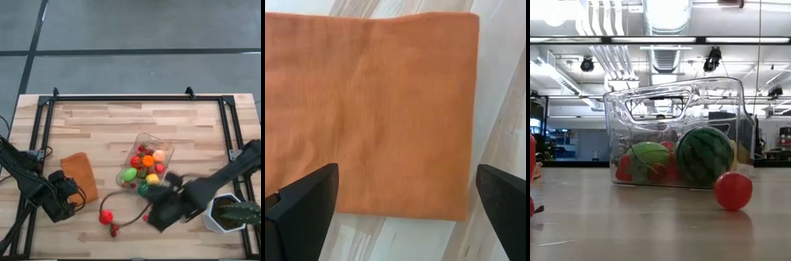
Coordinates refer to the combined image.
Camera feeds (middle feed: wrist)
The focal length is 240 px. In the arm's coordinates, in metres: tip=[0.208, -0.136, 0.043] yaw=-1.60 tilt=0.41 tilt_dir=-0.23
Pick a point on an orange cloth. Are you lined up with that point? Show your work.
Orange cloth: pixel (313, 101)
Going straight down, the gripper lands at: (399, 167)
Gap right in the picture ~ -0.054 m
Gap up in the picture ~ 0.040 m
Picture right, in the arm's axes = (cos(yaw), sin(yaw)) = (cos(-1.60), sin(-1.60)) = (-0.029, -1.000)
Picture up, in the arm's axes = (-sin(yaw), cos(yaw)) = (1.000, -0.029)
Move = gap right * picture right + gap up * picture up = -0.054 * (-0.029, -1.000) + 0.040 * (1.000, -0.029) = (0.042, 0.053) m
Target = tip + move = (0.208, -0.136) + (0.042, 0.053) = (0.250, -0.083) m
Length of the move = sqrt(0.042**2 + 0.053**2) = 0.068 m
Lined up (within 0.02 m)? 0.068 >= 0.02, so no
